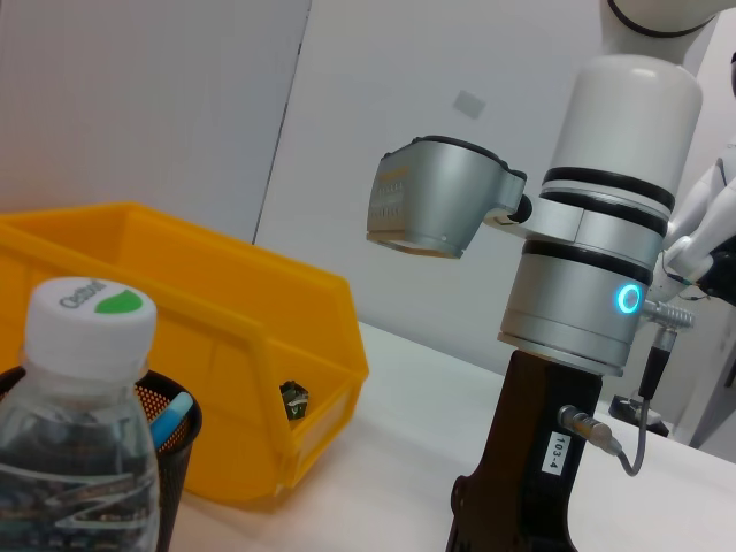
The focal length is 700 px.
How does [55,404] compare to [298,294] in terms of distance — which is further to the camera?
[298,294]

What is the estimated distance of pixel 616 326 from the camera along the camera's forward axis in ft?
1.10

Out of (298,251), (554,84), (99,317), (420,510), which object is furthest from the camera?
(298,251)

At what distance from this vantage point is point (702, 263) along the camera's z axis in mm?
1818

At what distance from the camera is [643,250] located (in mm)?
338

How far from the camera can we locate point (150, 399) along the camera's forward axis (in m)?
0.32

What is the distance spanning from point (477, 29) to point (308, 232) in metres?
0.29

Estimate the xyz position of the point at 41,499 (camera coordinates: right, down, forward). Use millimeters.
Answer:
(-86, 60, 192)

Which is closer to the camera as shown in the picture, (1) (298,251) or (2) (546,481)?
(2) (546,481)

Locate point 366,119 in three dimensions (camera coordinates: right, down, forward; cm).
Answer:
(0.7, -18.0, 78.9)

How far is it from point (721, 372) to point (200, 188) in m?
1.81

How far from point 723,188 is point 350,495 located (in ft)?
5.89

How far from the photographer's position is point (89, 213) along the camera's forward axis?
49.2cm

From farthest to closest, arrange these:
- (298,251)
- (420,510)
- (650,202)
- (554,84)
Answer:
(298,251), (554,84), (420,510), (650,202)

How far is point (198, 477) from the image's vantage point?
1.356 ft

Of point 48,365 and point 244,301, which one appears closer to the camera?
point 48,365

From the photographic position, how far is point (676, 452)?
2.281ft

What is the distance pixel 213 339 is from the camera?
1.251ft

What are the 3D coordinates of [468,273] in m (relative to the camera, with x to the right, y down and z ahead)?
(0.124, -0.007, 0.798)

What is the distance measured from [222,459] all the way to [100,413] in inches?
8.56

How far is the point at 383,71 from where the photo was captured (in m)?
0.77

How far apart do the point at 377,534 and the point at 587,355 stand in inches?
7.30

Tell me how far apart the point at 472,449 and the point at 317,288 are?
0.20m
